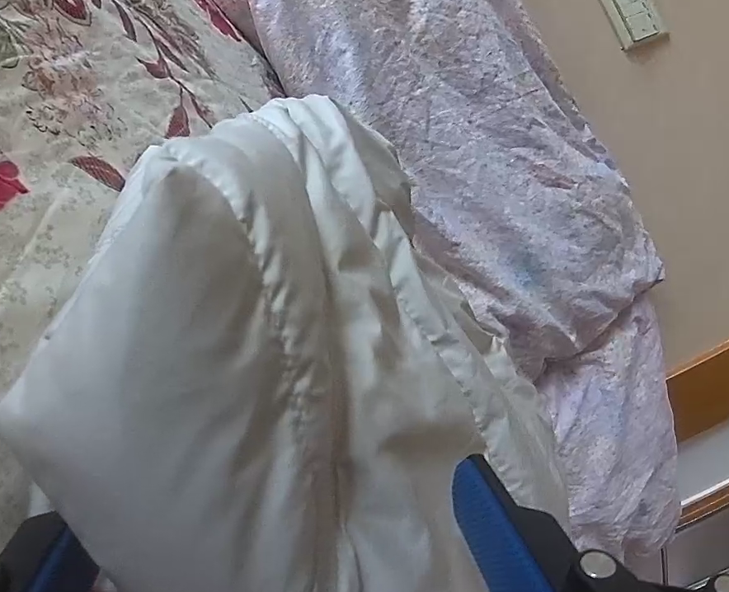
Operator: Where along the depth axis is pixel (432, 150), counting from the camera?
Robot: Approximately 499 mm.
Operator: Please determine how far apart pixel (89, 3) and pixel (317, 32) are.
Robot: Approximately 266 mm.
Operator: Which object lies further away from the lens, pixel (317, 32) or pixel (185, 447)?
Robot: Pixel (317, 32).
Operator: how far is pixel (185, 447) from pixel (572, 256) in real life
Robot: Approximately 550 mm.
Operator: Is the distance from the camera to pixel (572, 256) smaller than the distance from the camera to pixel (262, 563)? (Y/N)
Robot: N.
